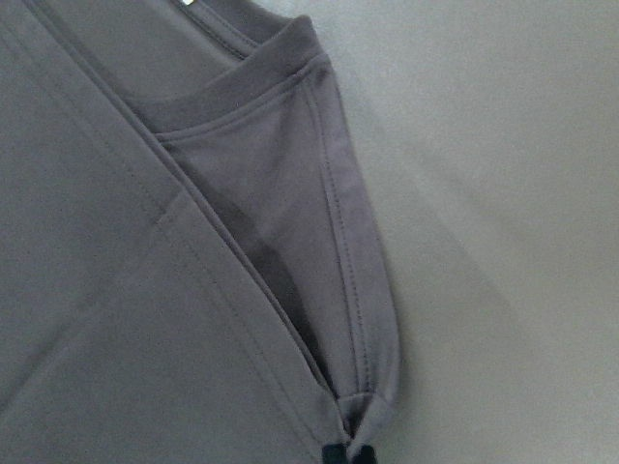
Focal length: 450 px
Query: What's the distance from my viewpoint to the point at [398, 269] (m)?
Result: 0.183 m
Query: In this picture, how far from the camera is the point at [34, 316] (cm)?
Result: 21.7 cm
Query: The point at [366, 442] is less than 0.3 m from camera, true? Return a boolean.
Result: true
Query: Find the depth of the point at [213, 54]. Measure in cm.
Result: 20.3 cm
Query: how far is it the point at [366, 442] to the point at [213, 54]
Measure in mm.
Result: 174 mm
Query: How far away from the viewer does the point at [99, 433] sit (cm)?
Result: 20.6 cm
